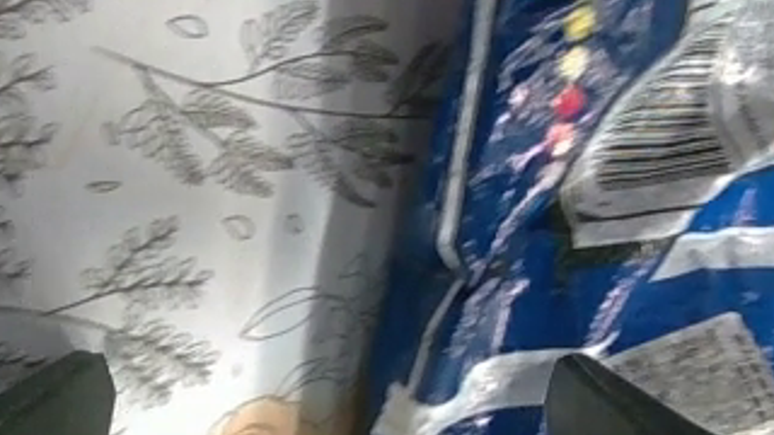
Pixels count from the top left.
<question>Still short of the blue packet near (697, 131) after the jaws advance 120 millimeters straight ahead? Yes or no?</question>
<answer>no</answer>
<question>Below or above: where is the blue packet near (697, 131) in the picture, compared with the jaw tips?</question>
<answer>above</answer>
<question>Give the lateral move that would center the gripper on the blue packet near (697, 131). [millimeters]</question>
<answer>right 77</answer>
